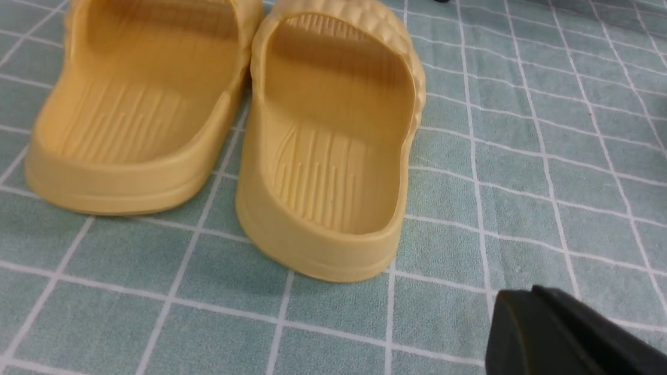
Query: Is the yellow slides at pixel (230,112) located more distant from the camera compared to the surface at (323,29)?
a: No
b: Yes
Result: a
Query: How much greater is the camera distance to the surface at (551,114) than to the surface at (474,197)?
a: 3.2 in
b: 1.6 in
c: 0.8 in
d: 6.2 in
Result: a
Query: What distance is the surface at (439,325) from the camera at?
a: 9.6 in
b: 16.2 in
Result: a
